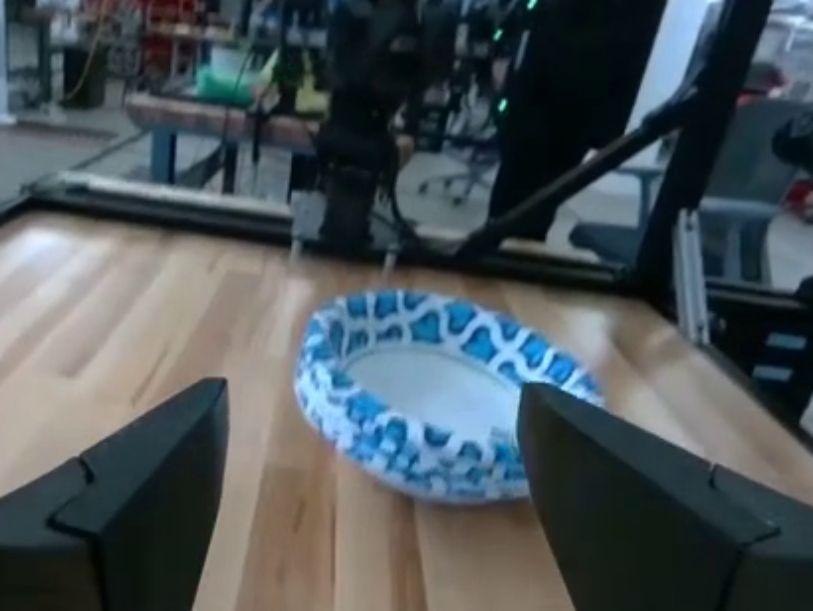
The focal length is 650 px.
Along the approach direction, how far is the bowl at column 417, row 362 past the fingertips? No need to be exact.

12 in or so.

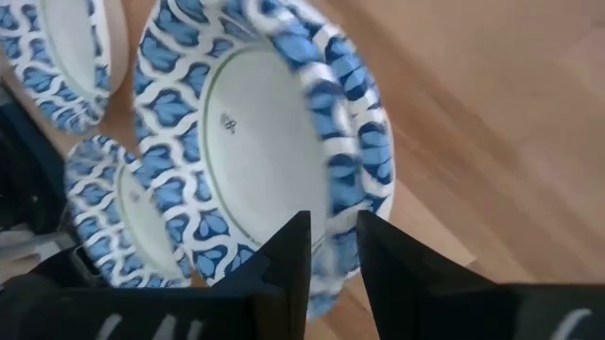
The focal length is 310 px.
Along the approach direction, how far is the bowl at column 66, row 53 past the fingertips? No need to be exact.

9 in or so.

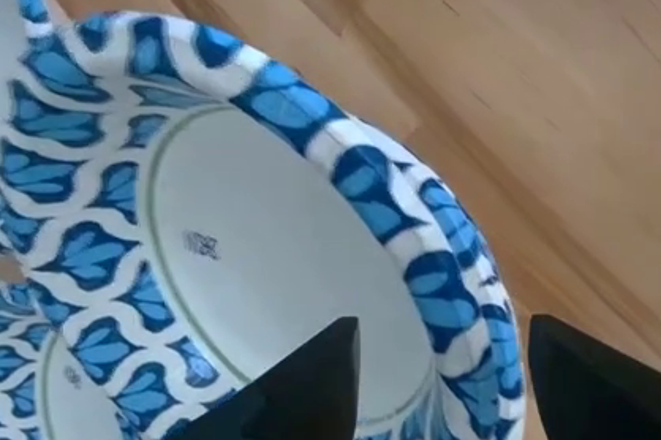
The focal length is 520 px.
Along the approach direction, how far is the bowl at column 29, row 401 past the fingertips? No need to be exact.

6 in or so.

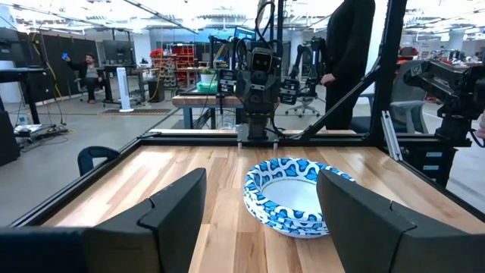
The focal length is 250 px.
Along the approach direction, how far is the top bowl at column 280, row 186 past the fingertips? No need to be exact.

12 in or so.

